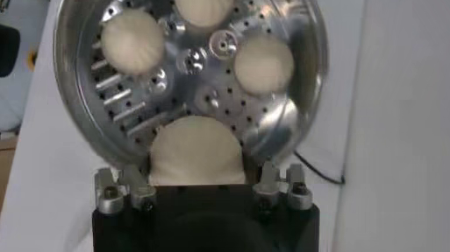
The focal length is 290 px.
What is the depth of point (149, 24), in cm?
33.9
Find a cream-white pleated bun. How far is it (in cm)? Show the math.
Location: (132, 32)
Endpoints: (114, 17), (152, 68)
Size in pixels = sqrt((152 - 114)^2 + (68 - 17)^2) = 64 px
Real size: about 7.3 cm
Distance from the camera = focal length * real size / size in pixels = 290 * 7.3 / 64 = 33.1 cm
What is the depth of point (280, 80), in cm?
35.1
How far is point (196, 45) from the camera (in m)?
0.387
